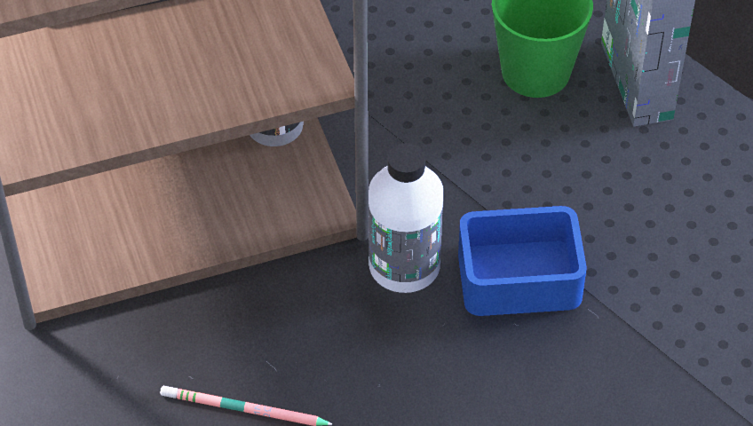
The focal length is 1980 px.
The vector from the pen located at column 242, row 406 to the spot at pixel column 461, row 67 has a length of 0.41 m.
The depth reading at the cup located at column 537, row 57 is 1.73 m.
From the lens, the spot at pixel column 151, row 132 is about 1.53 m away.
